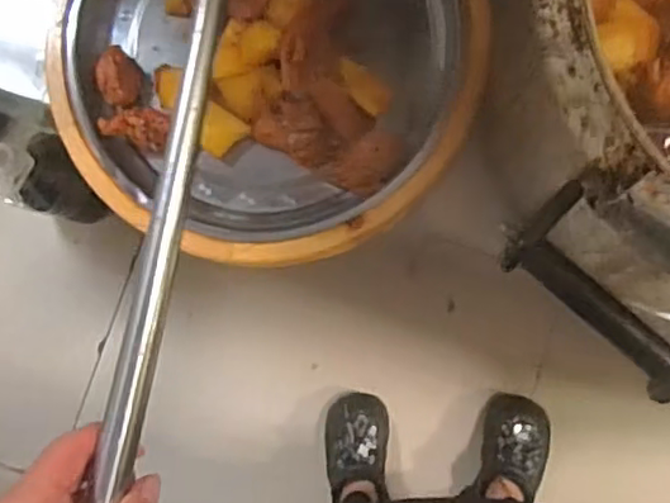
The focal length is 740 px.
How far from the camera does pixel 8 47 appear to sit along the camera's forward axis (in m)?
0.667

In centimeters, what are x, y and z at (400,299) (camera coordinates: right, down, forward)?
(12.7, 9.3, 146.9)

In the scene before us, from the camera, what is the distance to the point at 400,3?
0.609 m

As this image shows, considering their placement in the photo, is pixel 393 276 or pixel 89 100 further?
pixel 393 276

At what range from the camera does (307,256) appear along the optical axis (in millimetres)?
604

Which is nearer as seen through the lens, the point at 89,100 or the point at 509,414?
the point at 89,100

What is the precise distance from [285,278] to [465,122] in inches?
35.70

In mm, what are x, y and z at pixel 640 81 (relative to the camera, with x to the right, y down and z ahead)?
(197, -111, 488)

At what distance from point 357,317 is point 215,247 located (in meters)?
0.908

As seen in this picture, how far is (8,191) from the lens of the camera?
1.263 meters

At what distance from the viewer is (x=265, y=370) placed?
1.499 m

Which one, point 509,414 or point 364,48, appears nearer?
point 364,48

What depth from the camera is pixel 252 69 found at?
607 mm

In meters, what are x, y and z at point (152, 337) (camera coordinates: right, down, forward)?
(-0.096, 0.045, 0.387)

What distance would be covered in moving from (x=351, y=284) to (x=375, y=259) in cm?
6.9

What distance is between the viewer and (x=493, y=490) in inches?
52.49

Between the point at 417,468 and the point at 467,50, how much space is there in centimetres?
104.4

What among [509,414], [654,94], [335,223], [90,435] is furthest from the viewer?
[509,414]

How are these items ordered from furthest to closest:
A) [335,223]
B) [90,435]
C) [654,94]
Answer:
[335,223] → [654,94] → [90,435]

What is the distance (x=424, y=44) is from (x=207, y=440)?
111.0cm

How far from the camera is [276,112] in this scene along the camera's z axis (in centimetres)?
60.1

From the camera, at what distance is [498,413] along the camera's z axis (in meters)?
1.456

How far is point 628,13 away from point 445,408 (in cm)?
109.0
